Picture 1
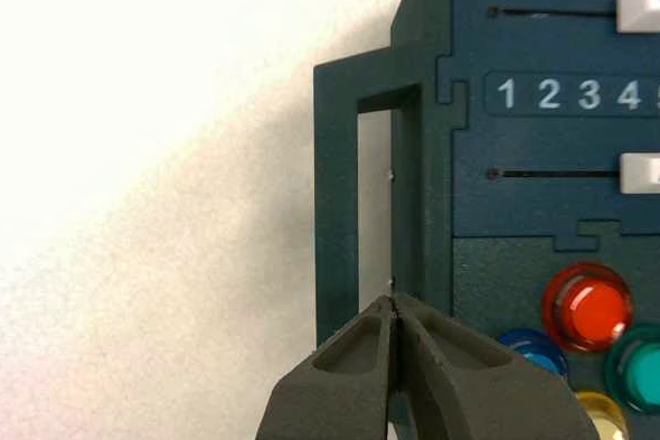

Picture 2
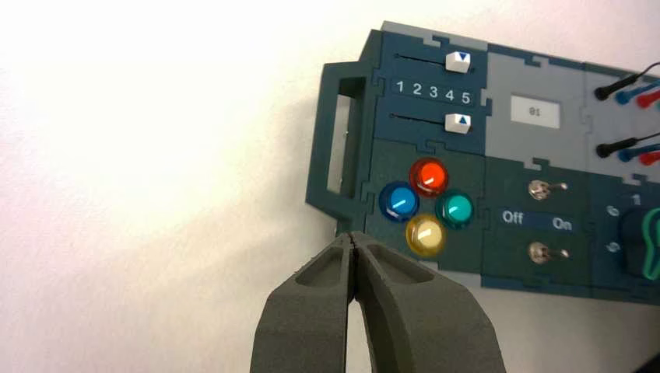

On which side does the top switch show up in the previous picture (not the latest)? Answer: Right.
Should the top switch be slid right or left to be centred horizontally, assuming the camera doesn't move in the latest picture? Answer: Left.
